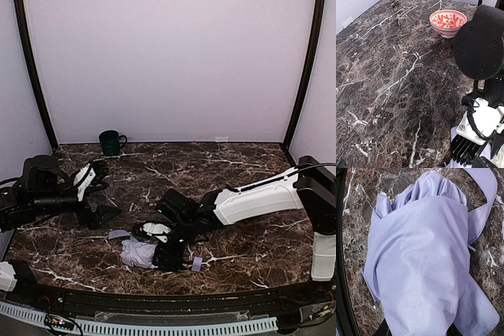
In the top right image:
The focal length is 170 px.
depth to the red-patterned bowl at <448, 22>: 51.9 cm
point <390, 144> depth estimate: 31.5 cm
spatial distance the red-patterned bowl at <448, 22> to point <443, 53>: 13.4 cm
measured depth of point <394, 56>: 47.1 cm
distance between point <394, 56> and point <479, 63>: 35.1 cm
